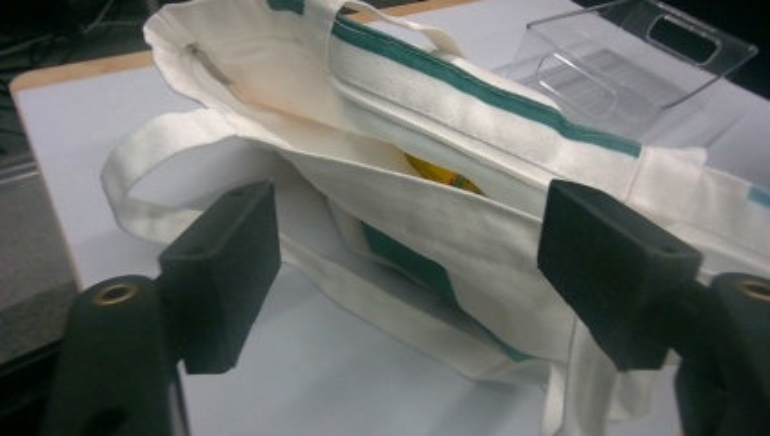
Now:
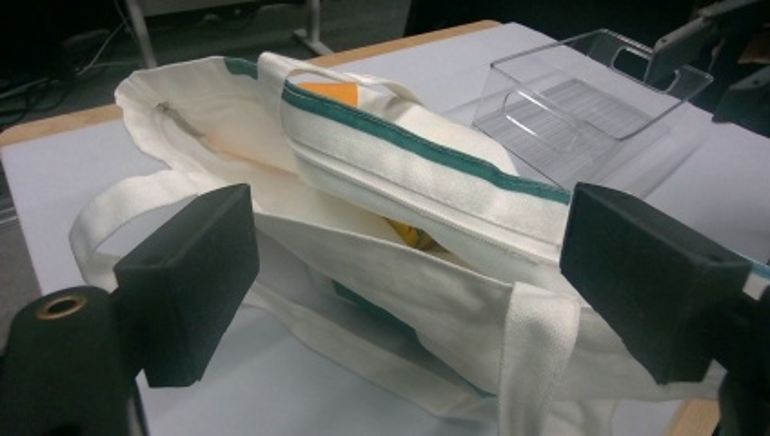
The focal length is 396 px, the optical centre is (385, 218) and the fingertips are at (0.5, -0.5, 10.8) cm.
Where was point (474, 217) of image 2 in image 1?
[538, 166]
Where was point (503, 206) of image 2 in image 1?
[569, 156]
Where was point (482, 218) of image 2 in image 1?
[545, 169]
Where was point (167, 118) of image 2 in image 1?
[196, 62]
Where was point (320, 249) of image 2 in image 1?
[371, 195]
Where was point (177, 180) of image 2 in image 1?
[215, 120]
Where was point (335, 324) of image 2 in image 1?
[367, 282]
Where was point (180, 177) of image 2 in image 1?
[218, 117]
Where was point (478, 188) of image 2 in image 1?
[543, 136]
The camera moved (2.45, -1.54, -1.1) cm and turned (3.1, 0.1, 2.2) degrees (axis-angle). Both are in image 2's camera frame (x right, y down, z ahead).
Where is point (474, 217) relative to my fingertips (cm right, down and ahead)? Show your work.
Same point in image 1: (538, 166)
Lens distortion: small
Corrected for the turn = (538, 166) rotated by (-3.1, -0.1, -2.2) degrees = (535, 182)
Disparity in x = 535 - 474 = 61 px
Pixels from centre = 535 - 385 = 150 px
Depth = (focal length · move right - pixels from centre · move ahead) / disparity = (396 · 2.45 - 150 · (-1.1)) / 61 = (970.2 - (-165)) / 61 = 1135.2 / 61 = 18.6 cm
Right of the camera = (x - centre x) · depth / focal length = (474 - 385) · 18.6 / 396 = 4.2 cm
Down from the camera = (y - centre y) · depth / focal length = (217 - 218) · 18.6 / 396 = 0.0 cm
Offset = (right, down, depth) - fingertips = (4.2, 0.0, 18.6) - (0.5, -0.5, 10.8) = (3.7, 0.5, 7.8) cm
Between the fingers? no
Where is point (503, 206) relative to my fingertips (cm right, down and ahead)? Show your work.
Same point in image 1: (569, 156)
Lens distortion: small
Corrected for the turn = (569, 156) rotated by (-3.1, -0.1, -2.2) degrees = (565, 171)
Disparity in x = 565 - 503 = 62 px
Pixels from centre = 565 - 385 = 180 px
Depth = (focal length · move right - pixels from centre · move ahead) / disparity = (396 · 2.45 - 180 · (-1.1)) / 62 = (970.2 - (-198)) / 62 = 1168.2 / 62 = 18.8 cm
Right of the camera = (x - centre x) · depth / focal length = (503 - 385) · 18.8 / 396 = 5.6 cm
Down from the camera = (y - centre y) · depth / focal length = (206 - 218) · 18.8 / 396 = -0.6 cm
Offset = (right, down, depth) - fingertips = (5.6, -0.6, 18.8) - (0.5, -0.5, 10.8) = (5.1, -0.1, 8.0) cm
Between the fingers? no
